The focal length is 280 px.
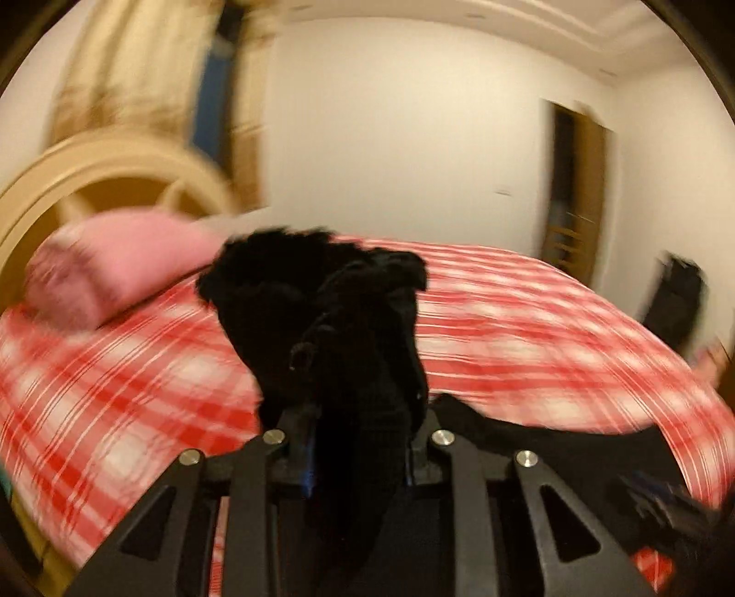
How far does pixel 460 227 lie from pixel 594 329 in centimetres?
184.3

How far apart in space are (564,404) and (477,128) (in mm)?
2441

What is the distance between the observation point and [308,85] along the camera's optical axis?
5.959 ft

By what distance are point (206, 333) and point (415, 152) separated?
2181 mm

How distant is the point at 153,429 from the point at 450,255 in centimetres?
122.5

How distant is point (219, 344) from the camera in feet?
1.347

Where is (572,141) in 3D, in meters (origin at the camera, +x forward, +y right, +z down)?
(1.756, 2.082, -1.677)

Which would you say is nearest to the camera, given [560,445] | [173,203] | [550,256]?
[560,445]

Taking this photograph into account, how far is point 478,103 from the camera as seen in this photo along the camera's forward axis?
1.785 meters

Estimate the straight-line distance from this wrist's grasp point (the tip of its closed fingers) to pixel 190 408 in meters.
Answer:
0.257

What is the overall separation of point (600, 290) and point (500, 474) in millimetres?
3353

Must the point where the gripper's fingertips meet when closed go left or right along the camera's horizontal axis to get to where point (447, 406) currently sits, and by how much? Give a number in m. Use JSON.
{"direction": "right", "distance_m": 0.097}

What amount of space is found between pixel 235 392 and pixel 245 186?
1735 mm

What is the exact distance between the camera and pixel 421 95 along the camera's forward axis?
180.9 cm

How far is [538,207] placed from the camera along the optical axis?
2088 mm

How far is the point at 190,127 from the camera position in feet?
3.676

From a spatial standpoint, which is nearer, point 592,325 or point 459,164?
point 592,325

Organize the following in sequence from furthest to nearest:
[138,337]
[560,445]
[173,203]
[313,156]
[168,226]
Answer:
[313,156] → [173,203] → [168,226] → [138,337] → [560,445]

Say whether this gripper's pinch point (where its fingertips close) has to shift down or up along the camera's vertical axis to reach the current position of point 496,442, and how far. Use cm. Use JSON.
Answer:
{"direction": "down", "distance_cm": 9.9}

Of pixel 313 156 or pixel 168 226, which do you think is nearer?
pixel 168 226

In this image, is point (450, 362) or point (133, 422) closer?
point (133, 422)

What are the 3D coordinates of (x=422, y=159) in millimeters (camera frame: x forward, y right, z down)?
(2011, 519, -1260)

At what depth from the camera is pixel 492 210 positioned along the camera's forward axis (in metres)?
2.147

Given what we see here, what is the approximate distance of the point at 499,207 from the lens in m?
2.134

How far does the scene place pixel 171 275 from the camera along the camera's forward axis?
1.888 feet

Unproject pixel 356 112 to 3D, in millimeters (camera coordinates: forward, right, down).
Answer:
(1894, -24, -1660)

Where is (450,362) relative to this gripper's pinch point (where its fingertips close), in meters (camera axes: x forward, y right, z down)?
(0.294, 0.145, 0.042)
